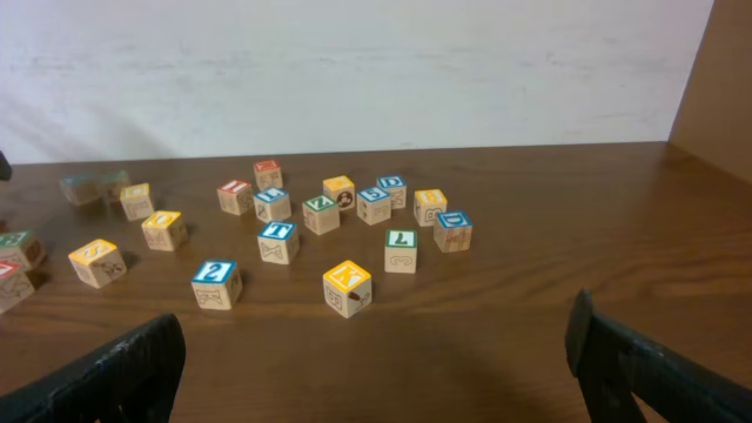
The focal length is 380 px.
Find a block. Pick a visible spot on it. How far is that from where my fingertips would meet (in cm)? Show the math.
Where the fingertips would meet: at (371, 349), depth ≈ 9.5 cm
Block: at (348, 294), depth ≈ 30.4 cm
Ahead = object depth - fingertip depth = 30.4 - 9.5 = 20.9 cm
Right of the fingertips ≈ -1.9 cm
Down from the fingertips ≈ 3.2 cm
Distance = sqrt(ahead^2 + right^2 + down^2) = sqrt(20.9^2 + (-1.9)^2 + 3.2^2) = 21.2 cm
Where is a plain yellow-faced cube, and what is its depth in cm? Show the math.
Location: (429, 205)
Edges: (430, 189), (430, 225)
Size in the image = 225 - 189 = 36 px
Physical size ≈ 4.0 cm
Distance from the camera = focal length * physical size / size in the image = 380 * 4.0 / 36 = 42.2 cm
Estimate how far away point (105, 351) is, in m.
0.072
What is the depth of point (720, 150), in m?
0.560
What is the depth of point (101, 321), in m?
0.318
